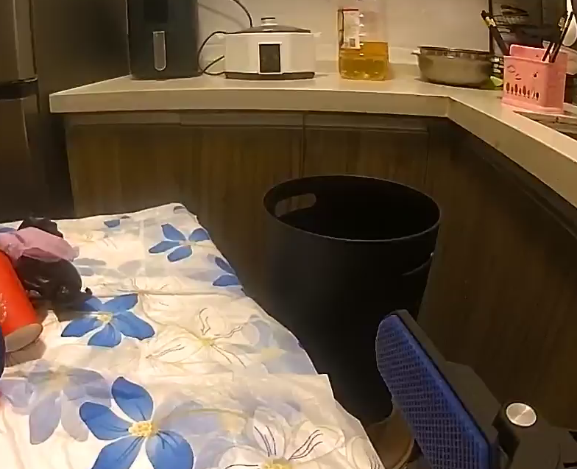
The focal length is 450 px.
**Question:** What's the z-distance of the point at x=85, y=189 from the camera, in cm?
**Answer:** 111.3 cm

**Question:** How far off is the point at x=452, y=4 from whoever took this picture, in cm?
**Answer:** 137.1 cm

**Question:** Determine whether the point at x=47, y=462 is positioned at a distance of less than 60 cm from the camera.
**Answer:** Yes

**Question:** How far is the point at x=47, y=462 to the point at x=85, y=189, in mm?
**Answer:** 967 mm

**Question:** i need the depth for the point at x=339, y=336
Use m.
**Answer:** 0.508 m

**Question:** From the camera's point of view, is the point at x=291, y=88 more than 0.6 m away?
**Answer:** Yes

